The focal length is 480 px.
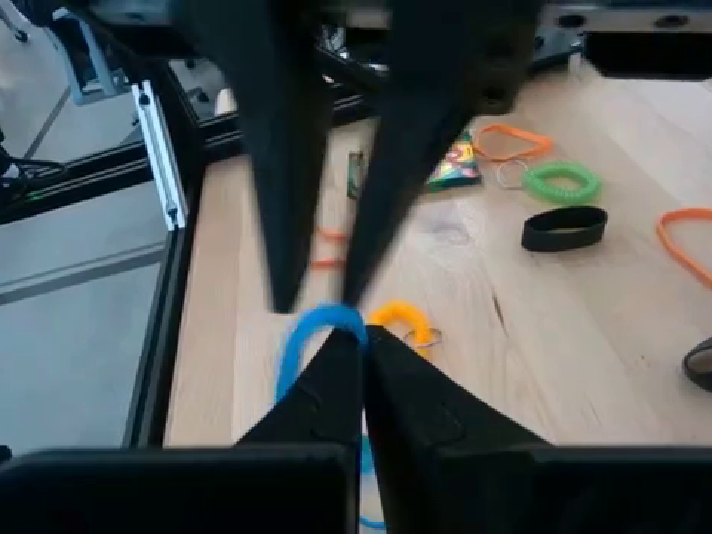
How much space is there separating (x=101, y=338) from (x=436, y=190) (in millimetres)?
1497

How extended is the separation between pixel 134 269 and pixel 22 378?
1.710ft

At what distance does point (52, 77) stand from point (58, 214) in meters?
1.99

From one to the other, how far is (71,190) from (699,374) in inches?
23.45

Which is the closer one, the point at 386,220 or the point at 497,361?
the point at 386,220

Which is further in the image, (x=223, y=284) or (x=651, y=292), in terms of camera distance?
(x=223, y=284)

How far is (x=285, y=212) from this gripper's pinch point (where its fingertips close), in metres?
0.04

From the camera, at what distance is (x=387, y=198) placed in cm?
11.1

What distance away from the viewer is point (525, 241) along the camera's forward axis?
1.143 feet

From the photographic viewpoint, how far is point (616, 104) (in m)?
0.45

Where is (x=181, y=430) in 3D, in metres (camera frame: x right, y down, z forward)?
(-0.115, 0.108, 0.309)

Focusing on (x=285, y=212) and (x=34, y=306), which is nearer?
(x=285, y=212)

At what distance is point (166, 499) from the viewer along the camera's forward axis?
0.112ft

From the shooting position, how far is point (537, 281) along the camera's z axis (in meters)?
0.33

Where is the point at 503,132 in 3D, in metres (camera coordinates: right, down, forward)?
(0.134, -0.123, 0.451)

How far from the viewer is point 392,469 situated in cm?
8.0

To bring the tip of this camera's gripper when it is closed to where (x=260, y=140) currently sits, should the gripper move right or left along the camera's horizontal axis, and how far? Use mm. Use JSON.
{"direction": "left", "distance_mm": 25}

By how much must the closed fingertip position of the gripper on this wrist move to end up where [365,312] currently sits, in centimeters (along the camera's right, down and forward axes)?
(0.4, 1.4, 23.4)

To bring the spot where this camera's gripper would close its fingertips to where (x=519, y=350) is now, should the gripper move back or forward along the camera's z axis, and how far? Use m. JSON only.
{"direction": "forward", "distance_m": 0.189}

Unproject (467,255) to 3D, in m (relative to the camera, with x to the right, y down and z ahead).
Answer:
(0.081, -0.008, 0.359)

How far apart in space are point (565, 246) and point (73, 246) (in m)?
2.15

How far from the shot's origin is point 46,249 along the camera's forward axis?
6.645 feet

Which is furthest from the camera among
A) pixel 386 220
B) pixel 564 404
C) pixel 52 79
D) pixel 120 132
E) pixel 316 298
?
pixel 52 79

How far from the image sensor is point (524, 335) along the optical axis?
0.30m

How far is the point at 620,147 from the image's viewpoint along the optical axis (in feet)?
1.33

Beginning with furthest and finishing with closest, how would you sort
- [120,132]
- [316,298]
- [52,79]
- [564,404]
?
[52,79] > [120,132] > [316,298] > [564,404]

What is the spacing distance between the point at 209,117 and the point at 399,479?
55.0cm
